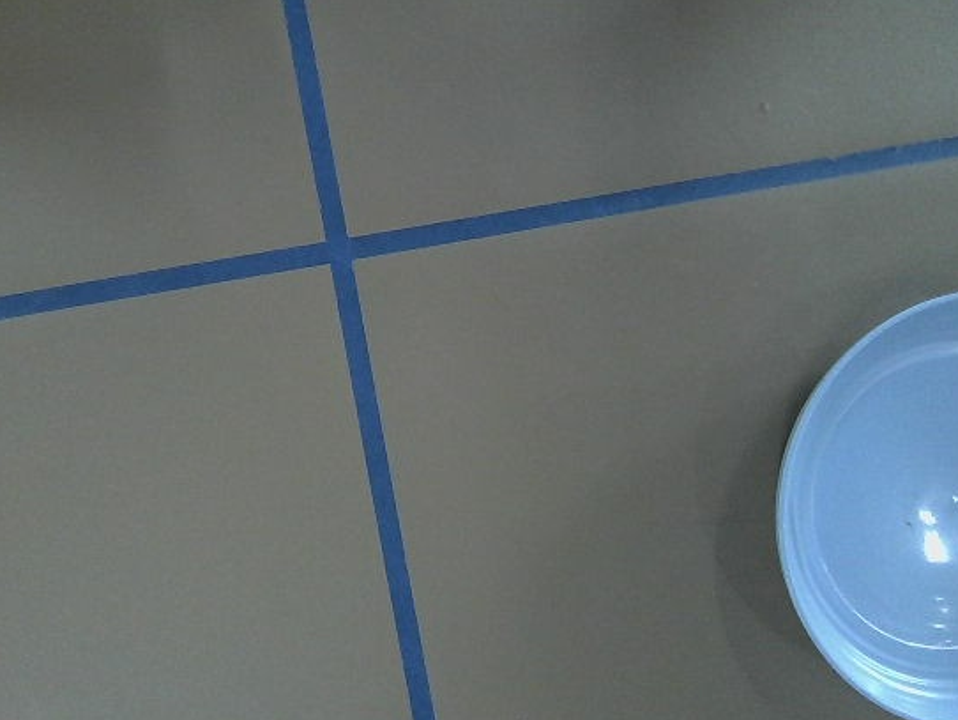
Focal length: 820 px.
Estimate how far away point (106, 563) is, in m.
0.361
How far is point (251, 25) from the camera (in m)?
0.360
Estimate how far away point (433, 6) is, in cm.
36.6
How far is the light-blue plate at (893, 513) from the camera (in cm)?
37.3
